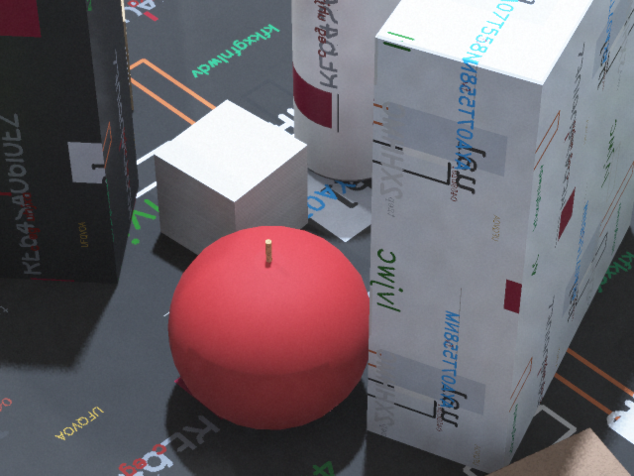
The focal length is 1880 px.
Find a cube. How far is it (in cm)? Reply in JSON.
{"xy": [230, 178], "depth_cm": 82.1}
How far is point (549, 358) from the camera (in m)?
0.779
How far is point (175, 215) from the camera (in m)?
0.850
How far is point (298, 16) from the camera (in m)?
0.834
